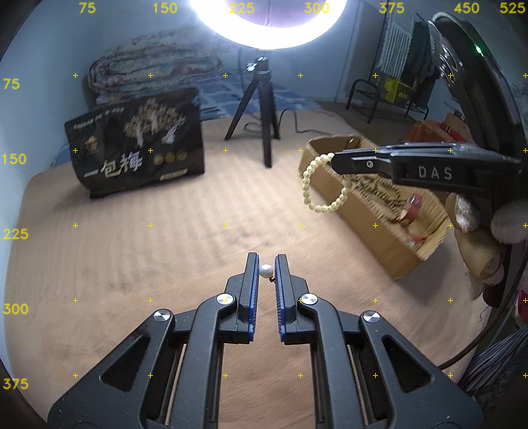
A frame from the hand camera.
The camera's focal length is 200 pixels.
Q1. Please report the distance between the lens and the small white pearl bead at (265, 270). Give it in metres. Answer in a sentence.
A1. The small white pearl bead at (265, 270) sits 0.114 m from the camera.

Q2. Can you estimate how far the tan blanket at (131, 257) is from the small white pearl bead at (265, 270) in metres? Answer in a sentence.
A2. The direct distance between the small white pearl bead at (265, 270) and the tan blanket at (131, 257) works out to 0.197 m.

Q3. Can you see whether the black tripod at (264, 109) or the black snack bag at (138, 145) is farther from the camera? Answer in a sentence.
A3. Seen from the camera, of the black tripod at (264, 109) and the black snack bag at (138, 145) the further one is the black tripod.

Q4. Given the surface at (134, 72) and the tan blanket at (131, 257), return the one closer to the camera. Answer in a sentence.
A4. Comparing the surface at (134, 72) with the tan blanket at (131, 257), the nearer to the camera is the tan blanket at (131, 257).

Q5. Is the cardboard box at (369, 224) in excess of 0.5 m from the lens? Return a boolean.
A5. False

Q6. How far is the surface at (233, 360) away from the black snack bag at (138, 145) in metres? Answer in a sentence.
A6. In the real scene, the surface at (233, 360) and the black snack bag at (138, 145) are separated by 0.311 m, point to point.

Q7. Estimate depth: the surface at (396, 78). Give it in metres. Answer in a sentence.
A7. From the lens, the surface at (396, 78) is about 1.445 m away.

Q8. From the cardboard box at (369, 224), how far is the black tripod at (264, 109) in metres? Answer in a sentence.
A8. The estimated distance from the black tripod at (264, 109) to the cardboard box at (369, 224) is 0.256 m.

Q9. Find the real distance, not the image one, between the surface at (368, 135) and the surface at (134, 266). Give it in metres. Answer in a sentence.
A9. The straight-line distance between the surface at (368, 135) and the surface at (134, 266) is 1.669 m.

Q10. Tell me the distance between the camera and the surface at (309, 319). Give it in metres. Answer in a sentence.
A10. The estimated depth of the surface at (309, 319) from the camera is 0.071 m.

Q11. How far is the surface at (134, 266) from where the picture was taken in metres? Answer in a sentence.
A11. The surface at (134, 266) has a depth from the camera of 0.205 m.

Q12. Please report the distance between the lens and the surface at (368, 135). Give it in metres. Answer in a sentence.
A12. The estimated depth of the surface at (368, 135) from the camera is 1.387 m.

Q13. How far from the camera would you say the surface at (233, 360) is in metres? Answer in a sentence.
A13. In camera coordinates, the surface at (233, 360) has a depth of 0.154 m.

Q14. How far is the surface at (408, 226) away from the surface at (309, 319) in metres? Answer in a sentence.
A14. A string stretched from the surface at (408, 226) to the surface at (309, 319) would measure 0.321 m.

